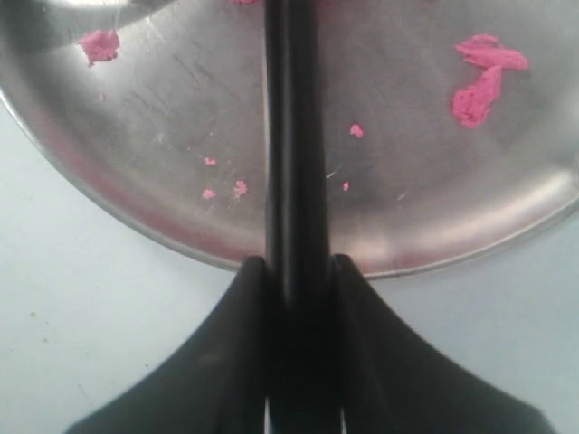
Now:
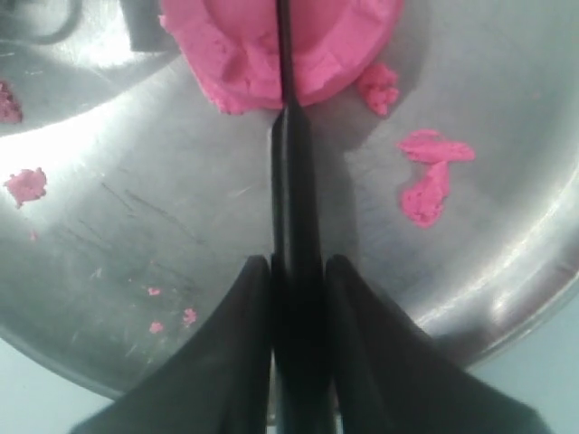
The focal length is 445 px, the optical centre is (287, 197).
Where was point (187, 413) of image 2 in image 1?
on the gripper
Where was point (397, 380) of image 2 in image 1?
on the gripper
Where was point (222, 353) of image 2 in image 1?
on the gripper
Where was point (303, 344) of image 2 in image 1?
on the gripper
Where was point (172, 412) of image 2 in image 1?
on the gripper
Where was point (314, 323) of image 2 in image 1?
on the gripper
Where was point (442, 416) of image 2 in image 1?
on the gripper
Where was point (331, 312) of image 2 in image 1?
on the gripper
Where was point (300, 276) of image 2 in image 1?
on the gripper
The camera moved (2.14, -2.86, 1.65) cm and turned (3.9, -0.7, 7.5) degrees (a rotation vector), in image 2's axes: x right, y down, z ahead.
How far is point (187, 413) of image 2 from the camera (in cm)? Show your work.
Same point in image 1: it moves with the camera, so can't triangulate
Depth: about 5.8 cm
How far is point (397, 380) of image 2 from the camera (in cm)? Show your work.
Same point in image 1: it moves with the camera, so can't triangulate
Depth: about 6.1 cm
